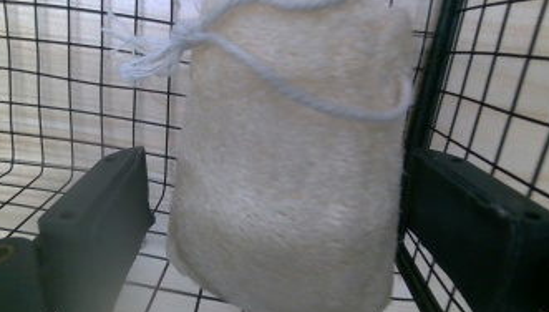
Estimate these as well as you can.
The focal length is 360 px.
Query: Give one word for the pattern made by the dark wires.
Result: Grid
Query: From the viewpoint of this shot, is the spot at pixel [123, 58] under 20 cm away? Answer yes or no.
Result: yes
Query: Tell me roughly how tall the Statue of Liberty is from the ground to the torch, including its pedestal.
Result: The Statue of Liberty is about 93 metres tall from the ground to the torch.
Query: distance camera the basket near [433, 78]
No need to be exact.
Result: 13 cm
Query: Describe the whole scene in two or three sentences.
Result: A pale, fibrous loofah sponge with a light cord tied to it sits between two dark gripper fingers. Black wire mesh surrounds it, with a pale surface visible beyond the wires.
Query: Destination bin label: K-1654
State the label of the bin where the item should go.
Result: The item should go in the bin labelled K-1654.
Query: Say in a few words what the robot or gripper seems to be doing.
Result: Picking up or placing a loofah sponge
Query: How far does the camera sit from the spot at pixel [2, 138]? No need to be exact.
Result: 14 cm
